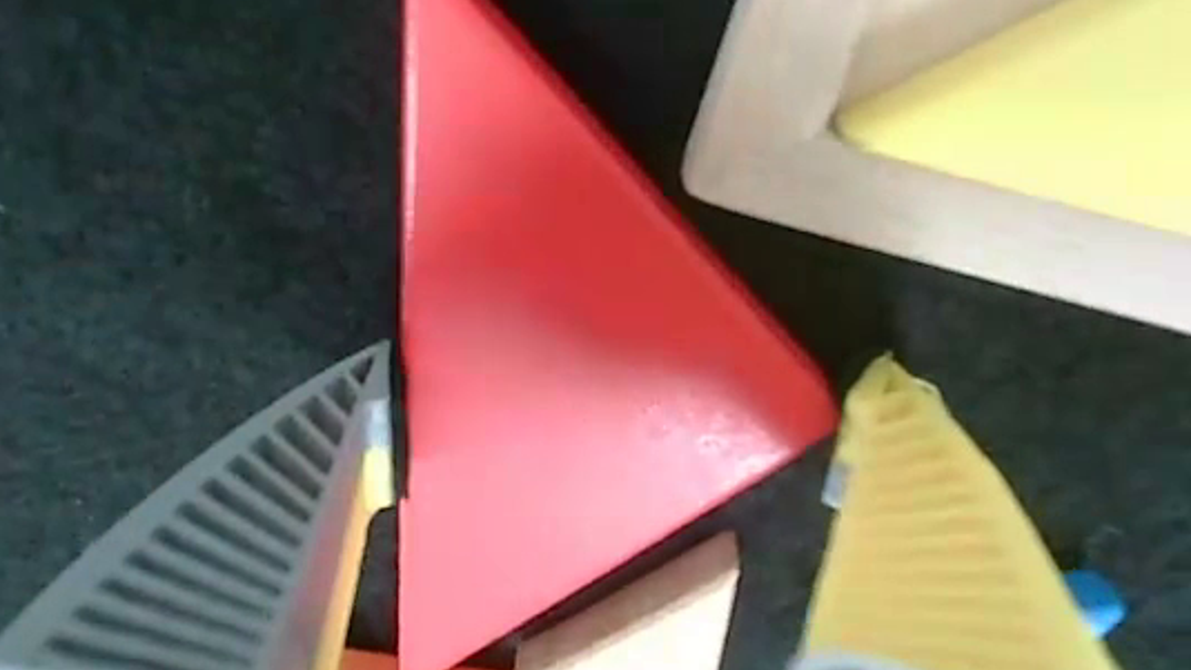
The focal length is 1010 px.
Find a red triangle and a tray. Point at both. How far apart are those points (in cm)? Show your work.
Red triangle: pixel (530, 323), depth ≈ 10.8 cm
Tray: pixel (775, 123), depth ≈ 9.6 cm
Offset in the image plane ≈ 3.0 cm
Depth offset = 10.8 − 9.6 = 1.2 cm
Distance = √(offset in the image plane² + depth offset²) = √(3.0² + 1.2²) = 3.2 cm
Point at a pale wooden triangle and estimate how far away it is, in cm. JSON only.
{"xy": [642, 657], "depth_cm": 12.5}
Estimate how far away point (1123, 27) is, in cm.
8.8
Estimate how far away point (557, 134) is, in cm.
10.1
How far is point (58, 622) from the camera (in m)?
0.08
